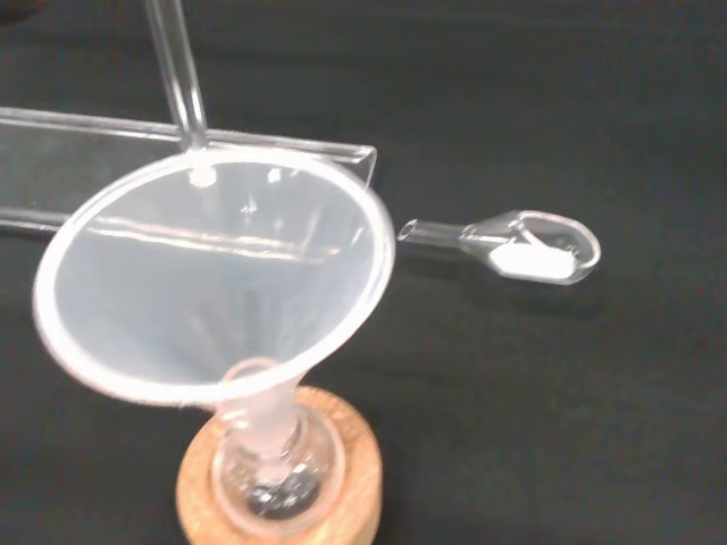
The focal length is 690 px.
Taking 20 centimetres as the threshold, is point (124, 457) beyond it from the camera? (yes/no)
Yes.
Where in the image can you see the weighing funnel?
(532, 252)
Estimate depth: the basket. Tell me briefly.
No basket in view, so I can't say.
